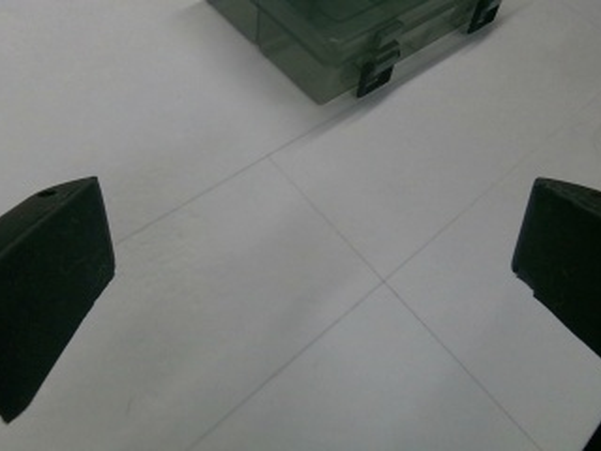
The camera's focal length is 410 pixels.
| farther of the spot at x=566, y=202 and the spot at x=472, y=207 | the spot at x=472, y=207 |
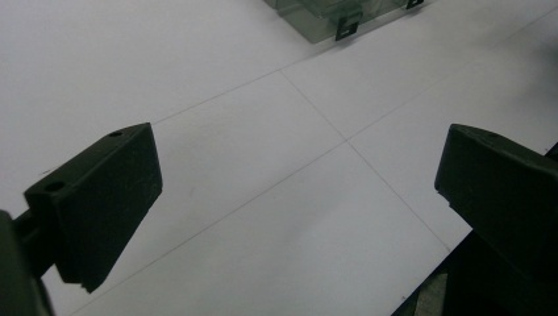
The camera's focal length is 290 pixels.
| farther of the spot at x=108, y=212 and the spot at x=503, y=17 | the spot at x=503, y=17 |
